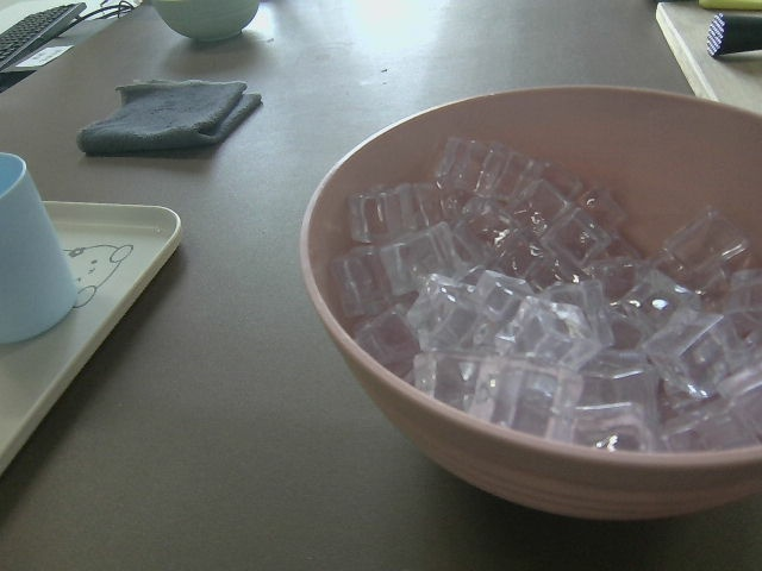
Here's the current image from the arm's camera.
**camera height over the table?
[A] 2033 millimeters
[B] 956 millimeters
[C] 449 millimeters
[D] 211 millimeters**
D

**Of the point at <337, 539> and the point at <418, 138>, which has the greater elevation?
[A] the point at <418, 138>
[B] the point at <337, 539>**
A

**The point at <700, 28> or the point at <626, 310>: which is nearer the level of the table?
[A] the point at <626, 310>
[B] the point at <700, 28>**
B

